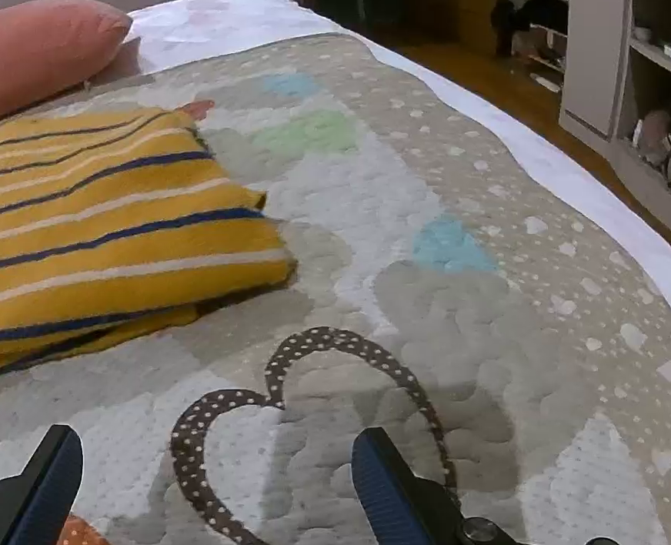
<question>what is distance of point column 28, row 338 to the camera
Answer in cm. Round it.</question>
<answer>18 cm</answer>
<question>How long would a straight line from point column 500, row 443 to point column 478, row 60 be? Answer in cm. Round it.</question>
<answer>255 cm</answer>
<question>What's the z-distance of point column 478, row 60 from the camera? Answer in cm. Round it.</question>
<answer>231 cm</answer>
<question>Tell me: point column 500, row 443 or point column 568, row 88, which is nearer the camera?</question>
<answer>point column 500, row 443</answer>
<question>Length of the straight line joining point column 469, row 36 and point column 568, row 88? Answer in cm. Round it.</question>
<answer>117 cm</answer>
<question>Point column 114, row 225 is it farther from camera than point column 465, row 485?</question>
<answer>yes</answer>
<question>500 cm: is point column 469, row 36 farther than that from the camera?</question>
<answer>no</answer>
